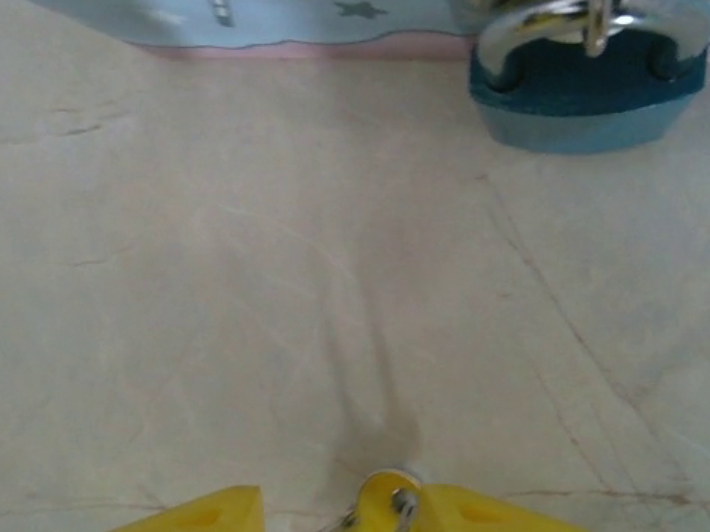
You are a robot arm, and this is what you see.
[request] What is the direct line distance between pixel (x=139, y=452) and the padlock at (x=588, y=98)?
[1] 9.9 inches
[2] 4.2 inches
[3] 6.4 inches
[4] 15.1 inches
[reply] 2
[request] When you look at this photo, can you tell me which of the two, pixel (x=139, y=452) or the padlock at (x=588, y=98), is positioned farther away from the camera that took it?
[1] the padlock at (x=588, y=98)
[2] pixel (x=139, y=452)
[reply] 2
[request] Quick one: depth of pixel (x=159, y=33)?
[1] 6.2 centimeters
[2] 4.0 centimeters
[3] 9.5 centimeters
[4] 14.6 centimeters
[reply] 3
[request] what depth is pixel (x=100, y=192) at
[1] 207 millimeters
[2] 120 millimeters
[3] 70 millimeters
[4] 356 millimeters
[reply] 2
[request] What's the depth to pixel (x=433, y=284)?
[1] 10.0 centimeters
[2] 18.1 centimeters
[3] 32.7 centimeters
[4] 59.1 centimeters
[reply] 1
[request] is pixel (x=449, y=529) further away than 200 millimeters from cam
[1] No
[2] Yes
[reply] 1
